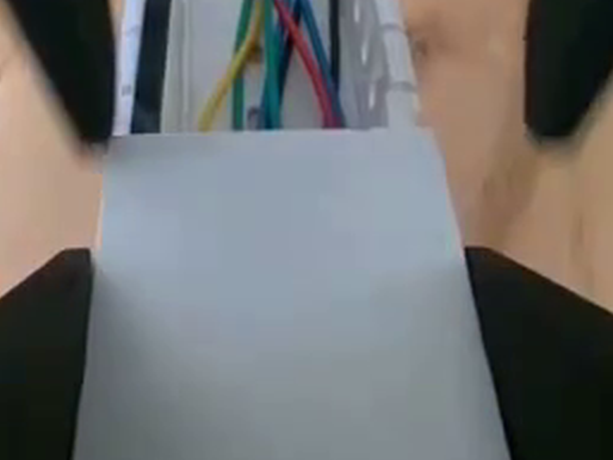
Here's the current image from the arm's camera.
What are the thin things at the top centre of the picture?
Coloured wires
Along the viewing direction, how far away is the point at (602, 332) (centimeters)? A rough figure will do.
about 8 cm
How far off is the cover seen at (277, 358) from the point at (561, 308) (centimeters)? A rough figure will do.
about 3 cm
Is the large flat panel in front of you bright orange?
No, it's pale grey-white
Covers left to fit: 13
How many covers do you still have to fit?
13 covers
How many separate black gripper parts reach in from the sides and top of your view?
Four
